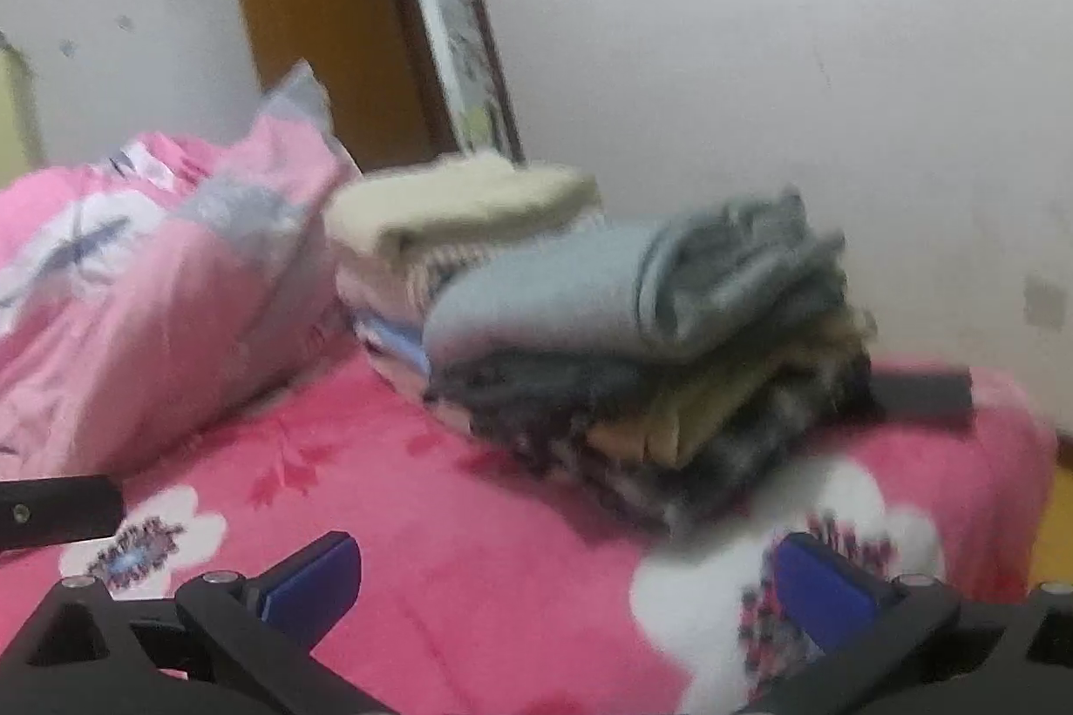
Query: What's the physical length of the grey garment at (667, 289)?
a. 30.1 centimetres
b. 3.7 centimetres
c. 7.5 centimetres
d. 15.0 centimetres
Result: a
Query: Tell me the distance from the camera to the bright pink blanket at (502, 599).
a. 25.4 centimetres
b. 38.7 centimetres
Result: b
